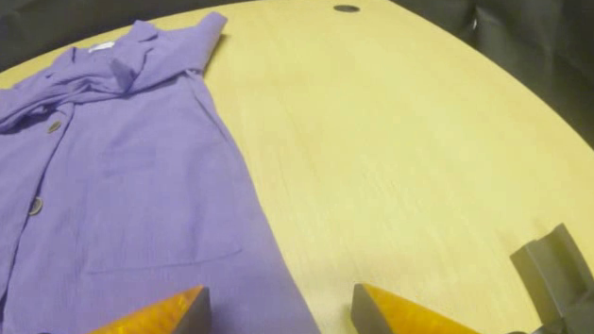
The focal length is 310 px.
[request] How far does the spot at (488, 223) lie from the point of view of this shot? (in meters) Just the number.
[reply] 0.187
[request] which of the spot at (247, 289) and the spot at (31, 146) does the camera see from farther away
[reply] spot at (31, 146)
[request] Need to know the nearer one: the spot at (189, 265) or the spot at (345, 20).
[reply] spot at (189, 265)
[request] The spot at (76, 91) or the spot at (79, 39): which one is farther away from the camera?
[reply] spot at (79, 39)
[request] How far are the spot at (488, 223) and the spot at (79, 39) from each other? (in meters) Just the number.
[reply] 0.828
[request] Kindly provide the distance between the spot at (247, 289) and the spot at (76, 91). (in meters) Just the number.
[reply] 0.329
